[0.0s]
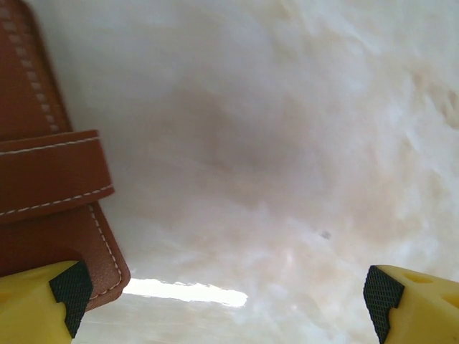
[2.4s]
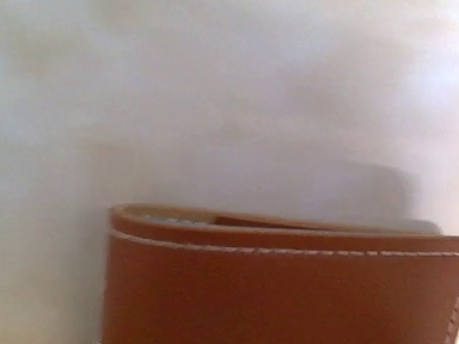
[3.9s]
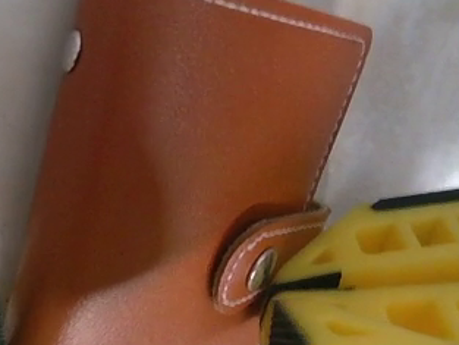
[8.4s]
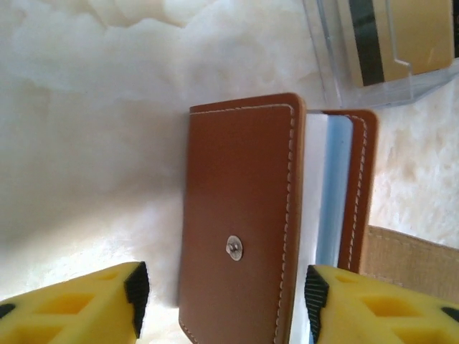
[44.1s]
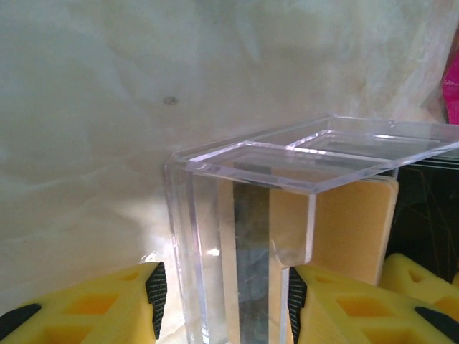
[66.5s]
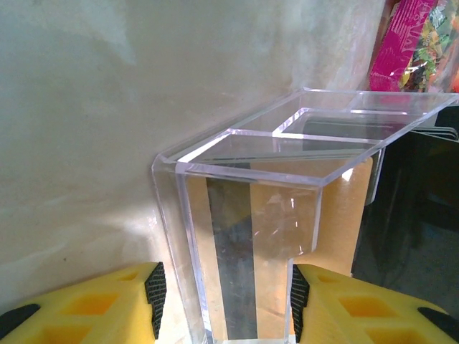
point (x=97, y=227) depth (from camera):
78 mm.
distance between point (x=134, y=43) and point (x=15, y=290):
66 mm.
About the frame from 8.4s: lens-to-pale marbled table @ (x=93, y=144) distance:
115 mm.
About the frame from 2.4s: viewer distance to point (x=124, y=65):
88 mm.
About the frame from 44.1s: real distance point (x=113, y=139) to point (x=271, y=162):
52 mm.
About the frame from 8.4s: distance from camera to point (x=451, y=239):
365 mm.
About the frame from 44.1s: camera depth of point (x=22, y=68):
66 mm.
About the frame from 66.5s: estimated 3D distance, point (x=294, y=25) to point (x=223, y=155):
74 mm.
